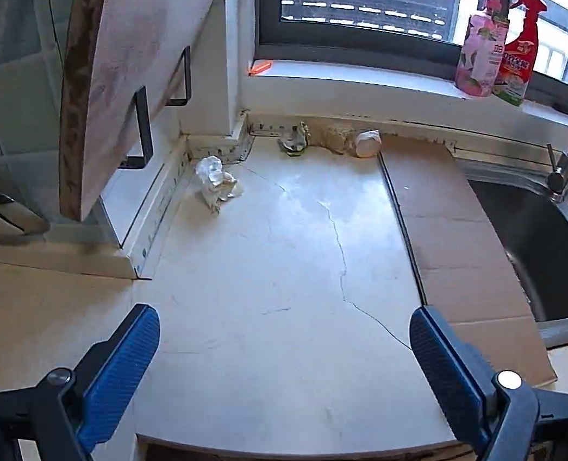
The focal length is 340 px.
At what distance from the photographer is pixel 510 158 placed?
0.65 metres

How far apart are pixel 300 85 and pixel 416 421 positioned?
0.56 meters

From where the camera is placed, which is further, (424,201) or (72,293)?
(424,201)

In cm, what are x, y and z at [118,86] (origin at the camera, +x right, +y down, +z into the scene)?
(-12.3, -10.6, 21.3)

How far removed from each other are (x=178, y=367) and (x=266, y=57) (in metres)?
0.61

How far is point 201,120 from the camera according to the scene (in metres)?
0.53

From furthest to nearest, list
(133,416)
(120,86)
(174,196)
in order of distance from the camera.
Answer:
(174,196) → (133,416) → (120,86)

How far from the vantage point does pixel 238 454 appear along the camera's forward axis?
0.26m

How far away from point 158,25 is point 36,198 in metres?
0.23

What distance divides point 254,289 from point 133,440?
215 millimetres

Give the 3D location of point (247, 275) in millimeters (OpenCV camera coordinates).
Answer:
(-43, 53, 397)

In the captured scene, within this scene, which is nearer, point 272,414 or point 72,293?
point 272,414

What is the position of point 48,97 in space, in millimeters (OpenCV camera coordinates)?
(-208, -115, 227)

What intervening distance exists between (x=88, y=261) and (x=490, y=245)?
549mm

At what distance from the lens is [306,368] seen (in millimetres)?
316

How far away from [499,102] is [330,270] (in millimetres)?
574

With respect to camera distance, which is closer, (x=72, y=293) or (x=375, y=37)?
(x=72, y=293)

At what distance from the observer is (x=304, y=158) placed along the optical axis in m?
0.58

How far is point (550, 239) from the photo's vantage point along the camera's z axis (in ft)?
1.89

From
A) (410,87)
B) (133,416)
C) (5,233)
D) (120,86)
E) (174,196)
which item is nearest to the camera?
(120,86)

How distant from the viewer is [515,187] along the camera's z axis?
23.46 inches

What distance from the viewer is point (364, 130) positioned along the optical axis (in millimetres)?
634

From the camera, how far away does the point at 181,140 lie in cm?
53.9
